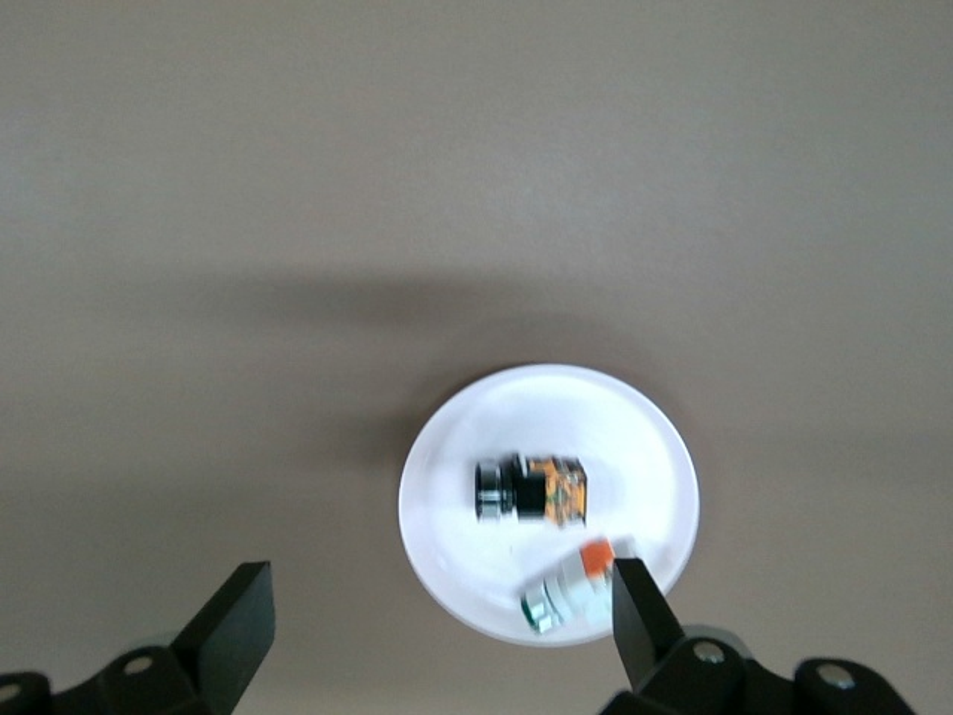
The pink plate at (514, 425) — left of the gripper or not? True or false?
false

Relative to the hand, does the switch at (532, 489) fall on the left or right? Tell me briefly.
Confirmed: right.

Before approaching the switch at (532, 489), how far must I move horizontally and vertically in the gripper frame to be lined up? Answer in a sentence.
Shift 43 mm to the right and 37 mm down.

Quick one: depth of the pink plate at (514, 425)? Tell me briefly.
About 359 mm from the camera.

